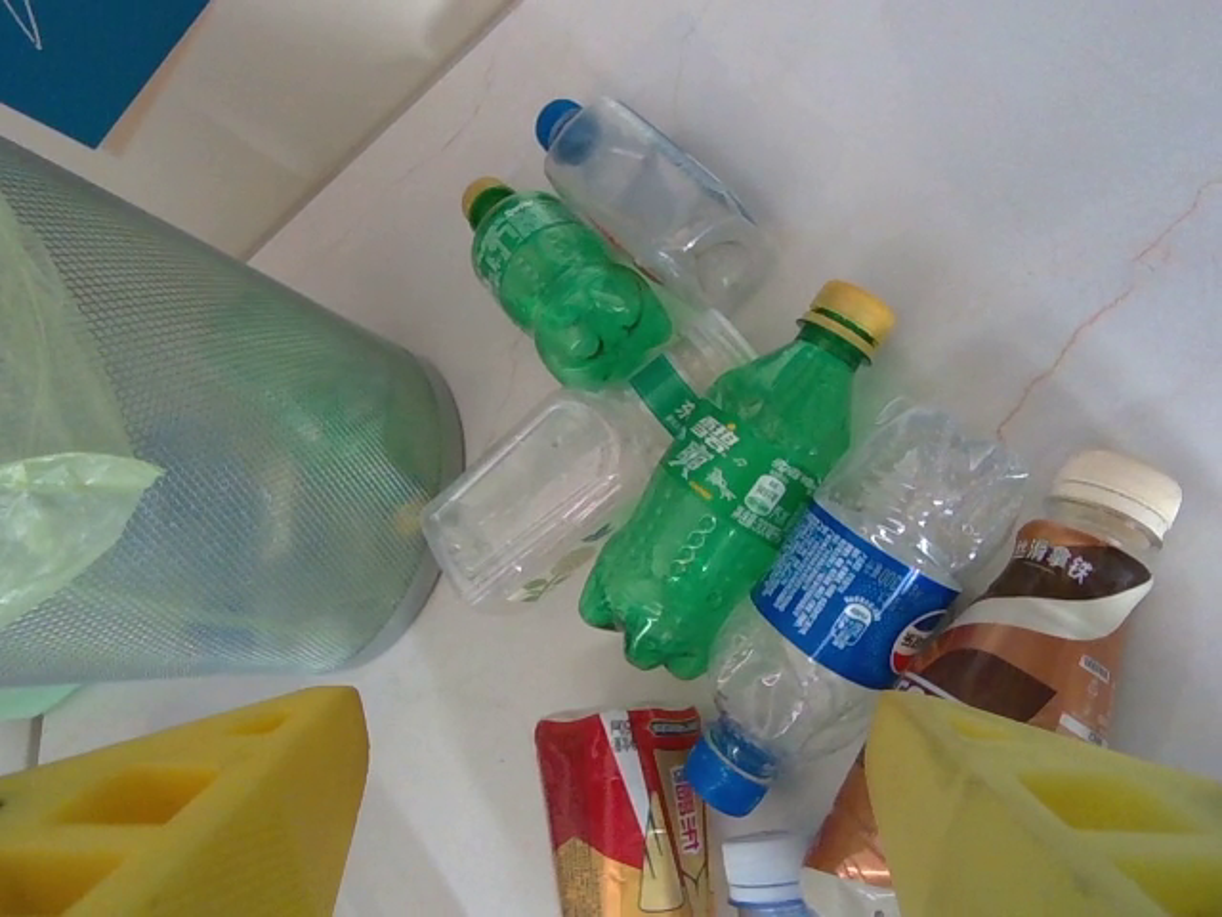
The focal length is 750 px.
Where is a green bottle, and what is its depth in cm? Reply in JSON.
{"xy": [749, 457], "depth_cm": 26.2}
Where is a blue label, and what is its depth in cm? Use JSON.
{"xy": [837, 597], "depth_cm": 23.5}
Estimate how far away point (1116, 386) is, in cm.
25.2
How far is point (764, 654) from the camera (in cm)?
24.7
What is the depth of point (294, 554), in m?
0.348
